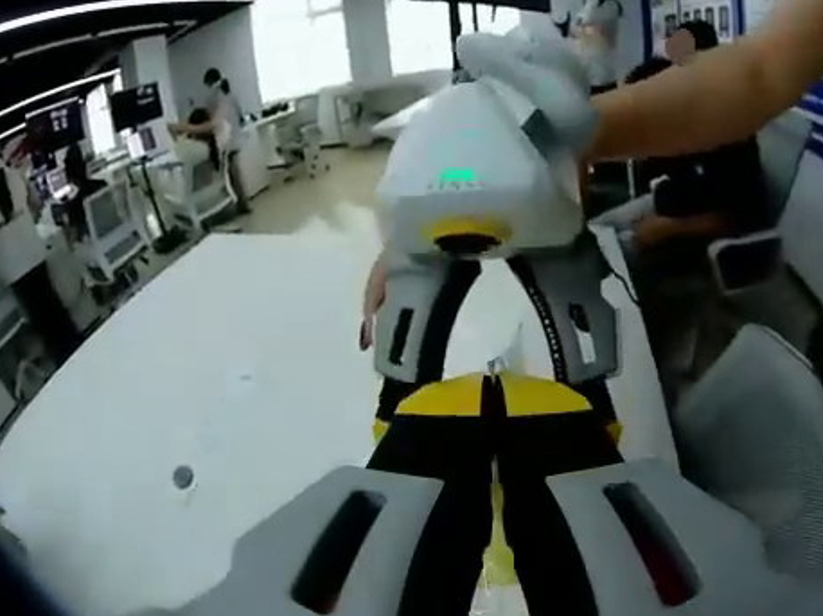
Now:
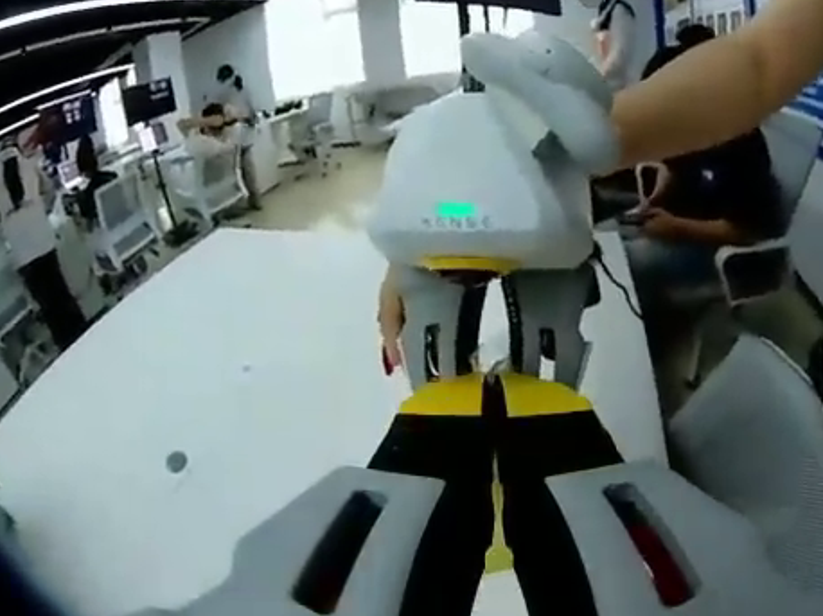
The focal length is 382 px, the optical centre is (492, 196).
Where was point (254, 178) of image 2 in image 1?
[242, 182]
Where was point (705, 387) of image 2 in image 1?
[708, 375]
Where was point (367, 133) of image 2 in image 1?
[354, 134]
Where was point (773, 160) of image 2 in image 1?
[763, 153]
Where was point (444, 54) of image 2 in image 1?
[432, 53]
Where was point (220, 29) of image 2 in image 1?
[205, 32]
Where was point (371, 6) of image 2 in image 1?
[356, 6]
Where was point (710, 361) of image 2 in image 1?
[707, 352]
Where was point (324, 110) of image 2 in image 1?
[311, 111]
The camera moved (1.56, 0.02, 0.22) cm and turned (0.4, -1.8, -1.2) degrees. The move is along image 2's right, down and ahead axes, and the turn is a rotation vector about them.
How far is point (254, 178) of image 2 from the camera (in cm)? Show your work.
Same point in image 1: (242, 182)
Lens distortion: too large to triangulate
Estimated depth: about 330.0 cm
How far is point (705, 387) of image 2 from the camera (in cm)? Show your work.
Same point in image 1: (708, 375)
Lens distortion: too large to triangulate
Estimated depth: about 32.7 cm
